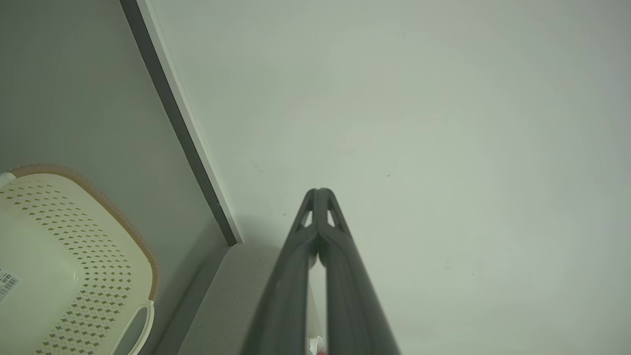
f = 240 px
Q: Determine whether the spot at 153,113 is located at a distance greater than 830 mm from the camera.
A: nope
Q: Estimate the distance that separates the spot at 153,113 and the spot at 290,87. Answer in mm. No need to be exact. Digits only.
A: 369
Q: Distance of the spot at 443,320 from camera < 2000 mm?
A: yep
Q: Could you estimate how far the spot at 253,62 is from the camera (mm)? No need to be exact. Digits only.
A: 547
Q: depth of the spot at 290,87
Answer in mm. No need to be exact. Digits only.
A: 576
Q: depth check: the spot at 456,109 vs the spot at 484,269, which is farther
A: spot at 484,269
